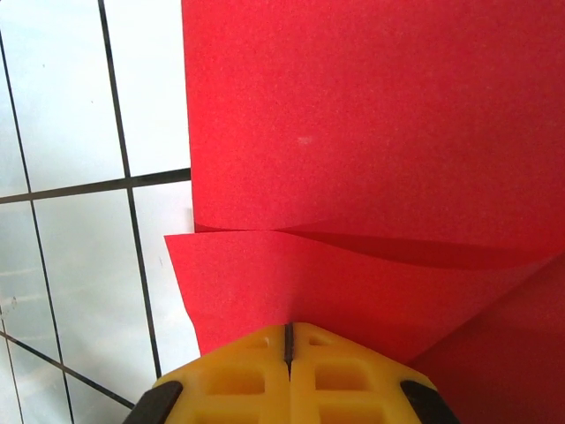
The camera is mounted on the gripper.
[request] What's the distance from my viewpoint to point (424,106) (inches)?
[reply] 2.5
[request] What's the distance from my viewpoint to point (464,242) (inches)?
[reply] 2.5
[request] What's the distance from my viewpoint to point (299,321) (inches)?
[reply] 3.6
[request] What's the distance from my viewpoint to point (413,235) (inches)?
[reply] 2.7
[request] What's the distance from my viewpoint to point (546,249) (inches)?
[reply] 2.3
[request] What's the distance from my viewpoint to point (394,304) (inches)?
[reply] 2.9
